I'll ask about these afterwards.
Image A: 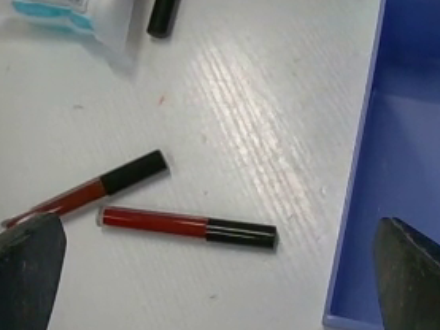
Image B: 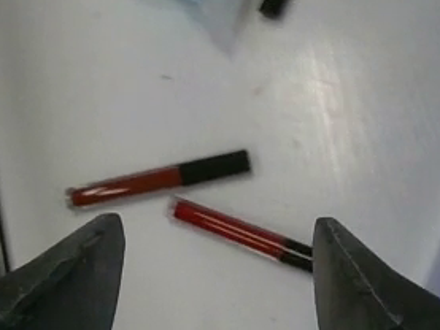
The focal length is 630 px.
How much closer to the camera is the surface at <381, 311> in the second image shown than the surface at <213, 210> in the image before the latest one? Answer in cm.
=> 27.4
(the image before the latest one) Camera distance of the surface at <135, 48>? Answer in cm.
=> 39.9
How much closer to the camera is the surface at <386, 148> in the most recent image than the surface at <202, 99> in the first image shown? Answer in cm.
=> 5.2
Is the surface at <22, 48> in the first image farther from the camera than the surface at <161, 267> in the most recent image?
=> Yes.
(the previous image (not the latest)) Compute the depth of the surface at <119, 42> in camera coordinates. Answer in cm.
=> 38.4
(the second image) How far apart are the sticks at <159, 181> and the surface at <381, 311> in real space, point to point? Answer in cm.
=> 25.9
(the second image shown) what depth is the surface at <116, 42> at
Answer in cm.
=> 36.4
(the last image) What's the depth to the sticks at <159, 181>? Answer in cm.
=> 34.1
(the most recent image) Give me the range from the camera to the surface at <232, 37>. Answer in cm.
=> 35.3
